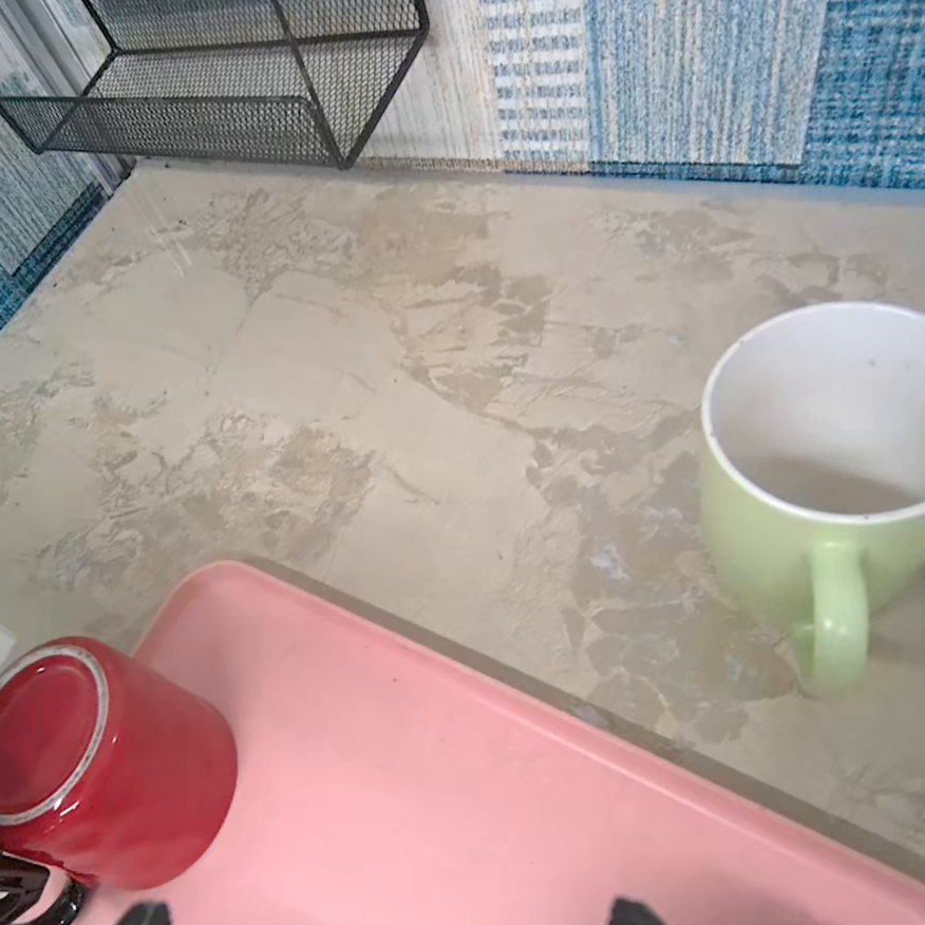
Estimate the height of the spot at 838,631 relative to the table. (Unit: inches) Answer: 3.5 inches.
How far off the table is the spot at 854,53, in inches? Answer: 1.9 inches.
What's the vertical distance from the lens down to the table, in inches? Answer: 12.1 inches.
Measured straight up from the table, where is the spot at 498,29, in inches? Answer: 2.8 inches.
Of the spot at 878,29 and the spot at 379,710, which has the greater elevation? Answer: The spot at 878,29.
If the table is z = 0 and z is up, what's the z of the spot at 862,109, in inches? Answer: 0.9 inches.
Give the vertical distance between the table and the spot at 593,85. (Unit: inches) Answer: 1.5 inches.
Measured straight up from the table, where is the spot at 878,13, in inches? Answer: 2.6 inches.
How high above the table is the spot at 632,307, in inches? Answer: 0.0 inches.
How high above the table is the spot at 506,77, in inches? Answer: 1.8 inches.
